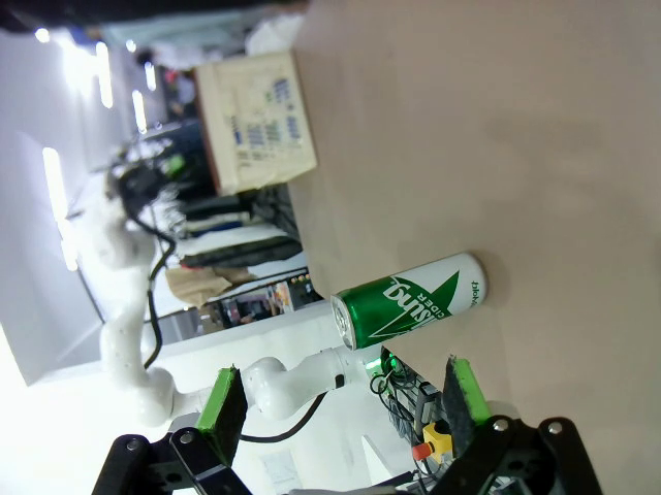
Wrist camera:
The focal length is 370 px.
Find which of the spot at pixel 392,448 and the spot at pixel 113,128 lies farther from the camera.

The spot at pixel 113,128

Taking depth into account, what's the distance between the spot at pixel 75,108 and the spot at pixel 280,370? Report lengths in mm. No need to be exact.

Roughly 3637mm

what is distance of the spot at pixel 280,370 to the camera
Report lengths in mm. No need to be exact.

Roughly 932mm

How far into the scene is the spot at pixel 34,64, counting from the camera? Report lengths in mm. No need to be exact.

Roughly 2376mm

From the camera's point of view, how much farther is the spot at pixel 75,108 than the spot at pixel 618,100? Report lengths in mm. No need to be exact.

Roughly 2840mm

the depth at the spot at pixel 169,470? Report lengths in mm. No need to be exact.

Roughly 91mm

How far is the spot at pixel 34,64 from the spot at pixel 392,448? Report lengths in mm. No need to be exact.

Roughly 3965mm

